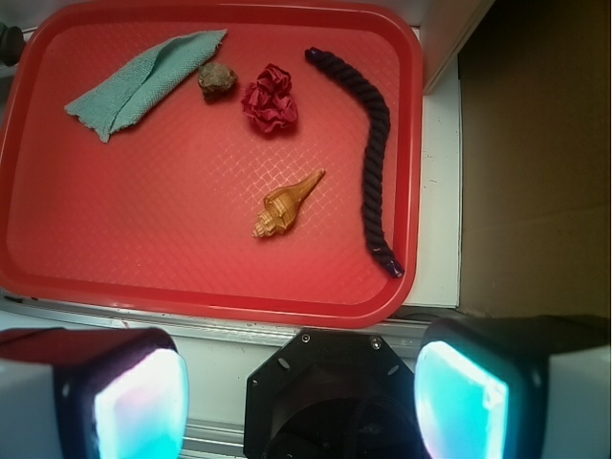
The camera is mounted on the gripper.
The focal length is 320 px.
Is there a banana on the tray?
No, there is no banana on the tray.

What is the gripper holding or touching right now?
The gripper isn't holding anything.

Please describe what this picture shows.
A red tray holds a green cloth, a small brownish lump, a crumpled red piece, a golden-brown spiral shell and a dark twisted rope, with an open gripper at the bottom of the view.

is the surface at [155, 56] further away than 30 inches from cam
Nope.

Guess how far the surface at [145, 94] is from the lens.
12.3 inches.

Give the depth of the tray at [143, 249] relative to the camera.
12.0 inches.

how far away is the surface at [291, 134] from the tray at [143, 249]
7.3 inches.

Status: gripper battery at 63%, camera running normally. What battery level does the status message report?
63%

